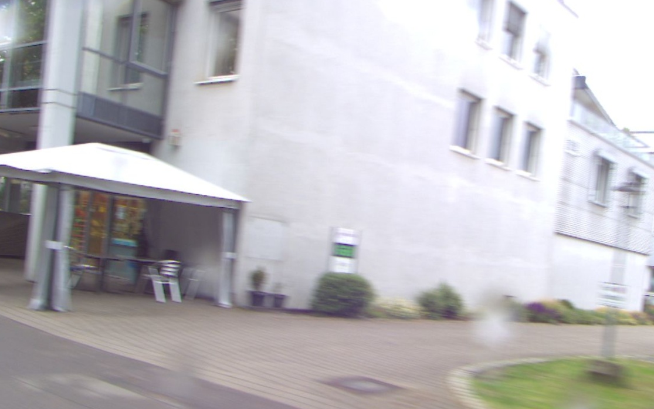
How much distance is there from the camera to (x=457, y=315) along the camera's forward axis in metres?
15.4

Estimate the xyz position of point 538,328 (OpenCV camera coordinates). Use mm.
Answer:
(6303, 3549, 16479)

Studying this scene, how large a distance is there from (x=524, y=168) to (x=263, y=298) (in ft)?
44.1

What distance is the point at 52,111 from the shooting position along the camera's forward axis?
480 inches

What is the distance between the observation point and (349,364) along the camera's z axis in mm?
7554

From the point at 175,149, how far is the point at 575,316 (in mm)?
14476

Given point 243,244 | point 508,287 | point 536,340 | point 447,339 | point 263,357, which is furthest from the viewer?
point 508,287

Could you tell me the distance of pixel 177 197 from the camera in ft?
36.2

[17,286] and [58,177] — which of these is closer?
[58,177]

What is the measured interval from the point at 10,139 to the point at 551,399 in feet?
54.9

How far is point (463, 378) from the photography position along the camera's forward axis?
7.16 metres

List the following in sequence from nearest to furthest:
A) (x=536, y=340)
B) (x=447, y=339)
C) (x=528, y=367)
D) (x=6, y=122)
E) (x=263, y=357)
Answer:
(x=263, y=357) → (x=528, y=367) → (x=447, y=339) → (x=536, y=340) → (x=6, y=122)

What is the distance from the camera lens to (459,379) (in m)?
7.04

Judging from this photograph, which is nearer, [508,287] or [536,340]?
[536,340]

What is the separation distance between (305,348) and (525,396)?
3.30 meters

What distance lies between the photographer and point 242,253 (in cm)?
1232

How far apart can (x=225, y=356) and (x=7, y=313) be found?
363 cm

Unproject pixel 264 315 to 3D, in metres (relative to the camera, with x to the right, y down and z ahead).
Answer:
(-1.21, 2.12, 11.49)

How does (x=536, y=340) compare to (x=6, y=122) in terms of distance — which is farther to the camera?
(x=6, y=122)

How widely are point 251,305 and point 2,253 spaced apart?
898cm

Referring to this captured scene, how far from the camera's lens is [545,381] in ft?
25.9

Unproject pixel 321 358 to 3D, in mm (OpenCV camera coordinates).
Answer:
(-67, 2045, 7864)

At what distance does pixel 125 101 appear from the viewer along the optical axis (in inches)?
529
